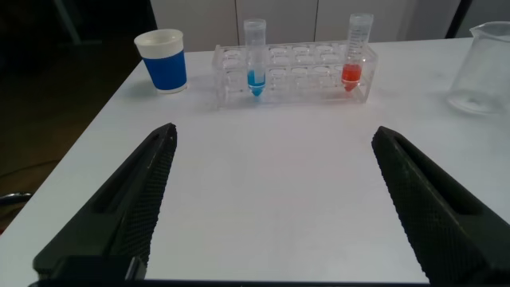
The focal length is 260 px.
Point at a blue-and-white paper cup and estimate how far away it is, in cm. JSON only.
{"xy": [160, 45], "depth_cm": 39.5}
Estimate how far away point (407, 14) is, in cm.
101.8
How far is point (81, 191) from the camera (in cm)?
30.0
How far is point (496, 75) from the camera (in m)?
0.334
